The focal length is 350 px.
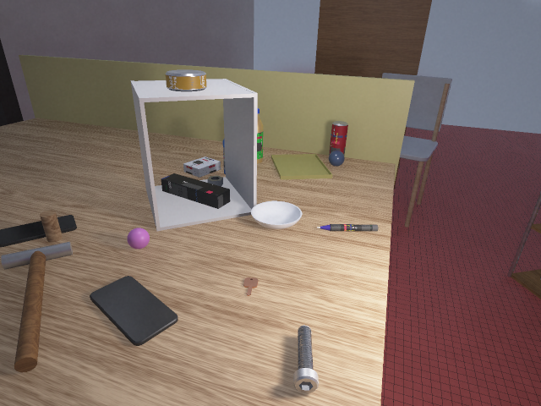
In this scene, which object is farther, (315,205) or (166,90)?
(315,205)

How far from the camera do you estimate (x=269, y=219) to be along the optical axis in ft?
2.738

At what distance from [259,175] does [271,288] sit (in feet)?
1.741

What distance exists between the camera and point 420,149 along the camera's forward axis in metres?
2.140

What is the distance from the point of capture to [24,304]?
1.756ft

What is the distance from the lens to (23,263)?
2.128 feet

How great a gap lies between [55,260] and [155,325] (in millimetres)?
293

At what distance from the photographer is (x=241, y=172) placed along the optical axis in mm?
903

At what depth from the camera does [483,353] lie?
1.348 m

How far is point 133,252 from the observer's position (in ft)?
2.317

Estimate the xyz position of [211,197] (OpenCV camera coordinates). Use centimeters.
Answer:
(-14.4, -1.3, 86.3)

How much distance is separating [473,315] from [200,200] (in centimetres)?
133.2

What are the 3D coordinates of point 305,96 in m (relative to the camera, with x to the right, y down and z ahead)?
(0.122, -0.369, 1.228)

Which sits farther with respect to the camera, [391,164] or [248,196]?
[391,164]

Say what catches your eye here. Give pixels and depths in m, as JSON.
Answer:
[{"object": "can", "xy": [186, 80], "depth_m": 0.721}, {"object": "marker", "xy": [351, 227], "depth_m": 0.794}, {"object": "phone", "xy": [133, 309], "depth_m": 0.553}, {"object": "ball", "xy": [336, 158], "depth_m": 1.151}]

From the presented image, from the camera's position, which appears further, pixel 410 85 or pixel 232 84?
pixel 410 85

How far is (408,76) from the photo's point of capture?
7.378 ft

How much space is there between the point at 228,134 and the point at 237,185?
14.1 cm
